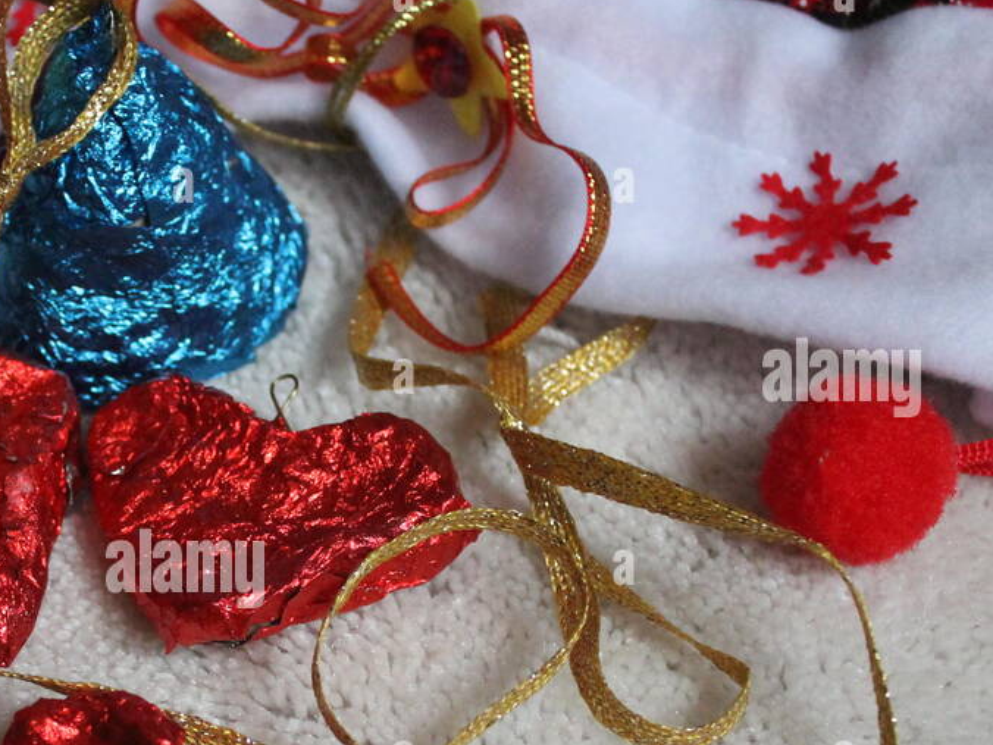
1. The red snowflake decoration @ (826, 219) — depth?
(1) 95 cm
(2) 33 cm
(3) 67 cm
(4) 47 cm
(4)
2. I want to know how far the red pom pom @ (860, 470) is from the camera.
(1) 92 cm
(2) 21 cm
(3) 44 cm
(3)
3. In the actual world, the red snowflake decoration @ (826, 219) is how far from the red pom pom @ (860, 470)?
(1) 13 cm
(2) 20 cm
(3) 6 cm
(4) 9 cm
(3)
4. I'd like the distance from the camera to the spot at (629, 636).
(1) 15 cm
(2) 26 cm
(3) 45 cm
(3)
